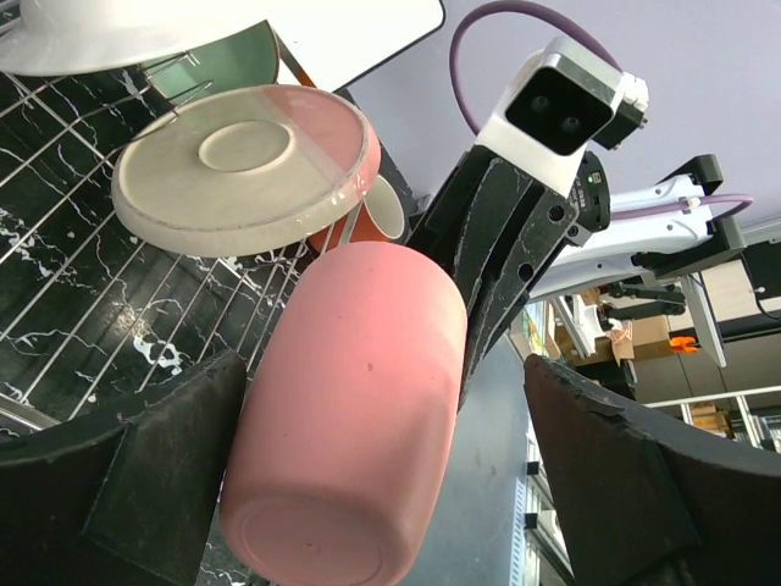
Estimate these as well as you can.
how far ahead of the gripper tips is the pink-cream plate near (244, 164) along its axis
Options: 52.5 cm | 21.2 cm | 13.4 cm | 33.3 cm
21.2 cm
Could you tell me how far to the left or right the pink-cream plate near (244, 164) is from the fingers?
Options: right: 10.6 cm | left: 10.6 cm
left: 10.6 cm
